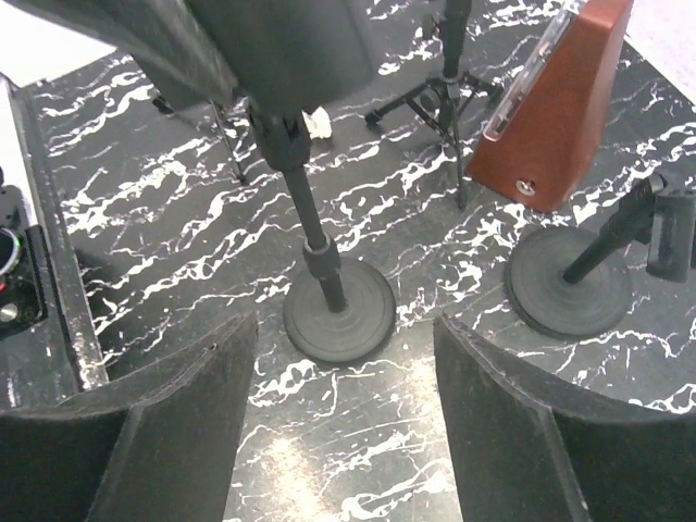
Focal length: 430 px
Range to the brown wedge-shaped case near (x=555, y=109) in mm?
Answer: The depth is 341 millimetres.
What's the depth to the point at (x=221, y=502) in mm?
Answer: It's 107 millimetres away.
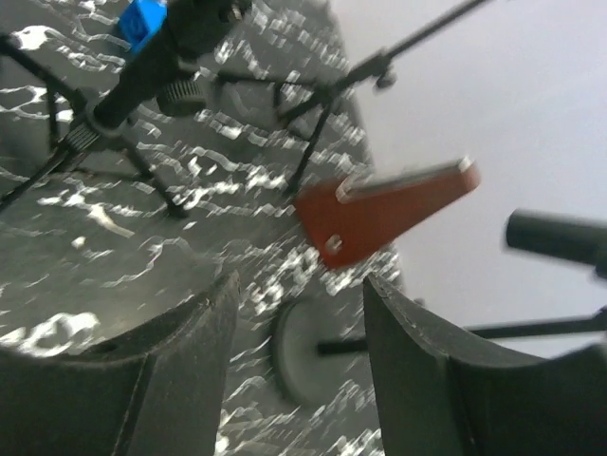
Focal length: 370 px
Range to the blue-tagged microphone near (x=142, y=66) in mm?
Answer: The depth is 167 millimetres.
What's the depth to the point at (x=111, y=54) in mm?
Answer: It's 322 millimetres away.
